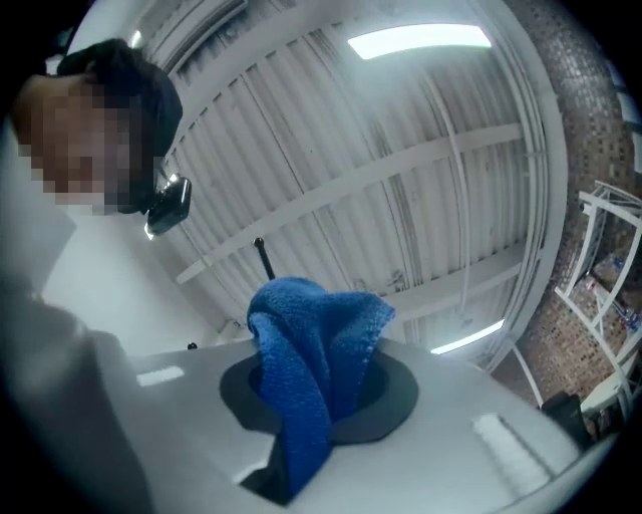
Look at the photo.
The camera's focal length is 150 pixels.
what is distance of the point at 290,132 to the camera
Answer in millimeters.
Depth: 1208 mm.
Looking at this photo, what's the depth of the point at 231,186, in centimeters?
153.4 cm.
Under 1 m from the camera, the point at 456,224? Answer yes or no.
no
